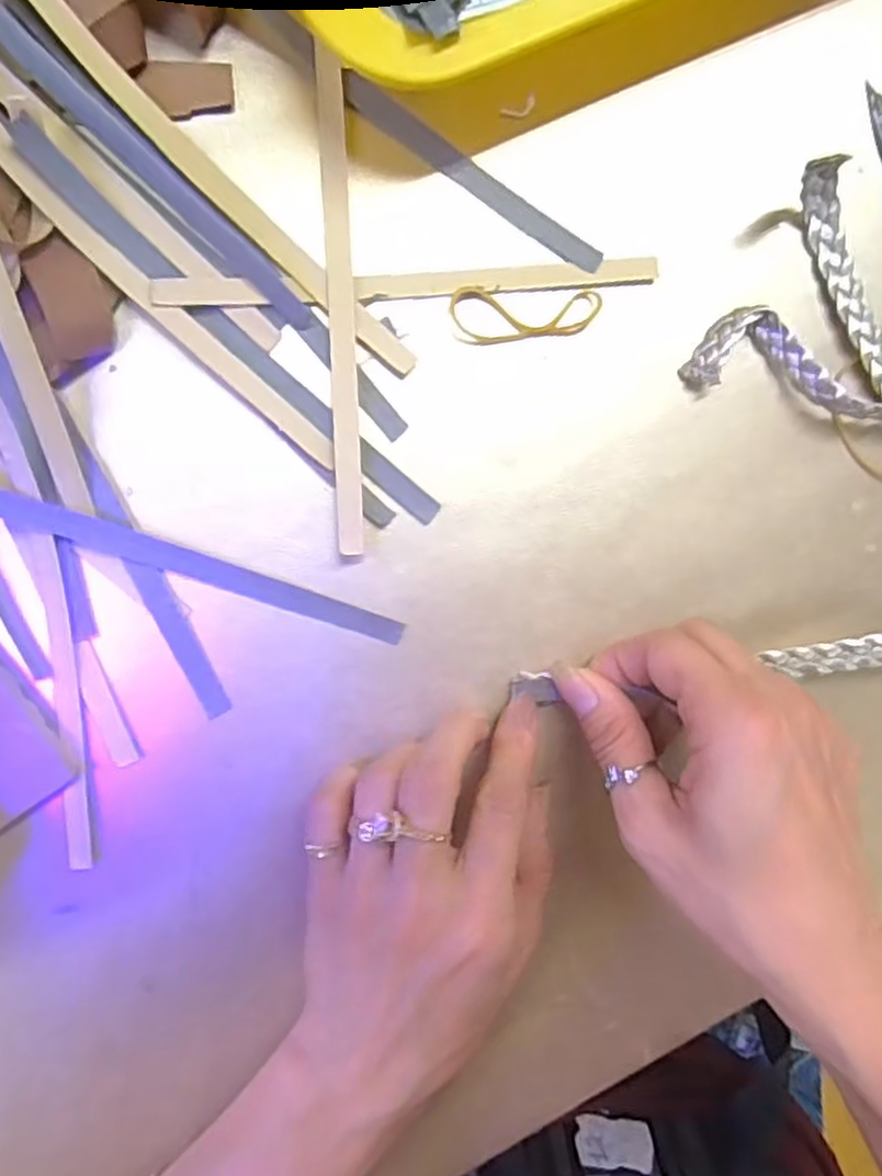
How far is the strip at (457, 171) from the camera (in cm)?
26.3
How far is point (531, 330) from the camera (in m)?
0.268
